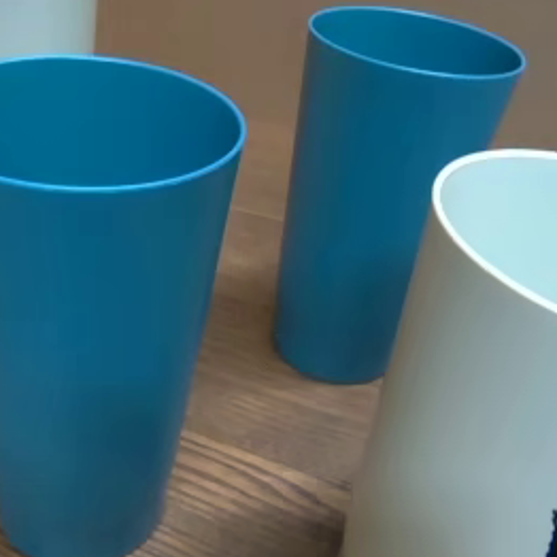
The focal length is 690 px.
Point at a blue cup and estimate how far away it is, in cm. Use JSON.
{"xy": [79, 147], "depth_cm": 23.6}
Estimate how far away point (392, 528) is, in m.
0.201
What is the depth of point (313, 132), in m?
0.297
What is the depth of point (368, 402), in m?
0.346
